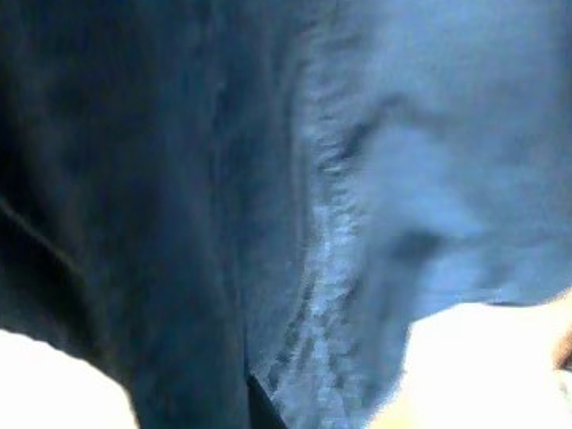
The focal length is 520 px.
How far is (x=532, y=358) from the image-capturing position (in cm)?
44.1

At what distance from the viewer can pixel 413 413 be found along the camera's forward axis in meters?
0.40

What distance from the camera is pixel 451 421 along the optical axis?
0.42 m

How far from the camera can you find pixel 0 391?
0.23 meters

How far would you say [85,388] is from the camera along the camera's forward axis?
0.25 m

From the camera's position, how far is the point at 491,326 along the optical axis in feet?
1.30

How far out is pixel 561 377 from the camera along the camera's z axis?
46.9 centimetres

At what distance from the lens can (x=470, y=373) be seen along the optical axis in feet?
1.34
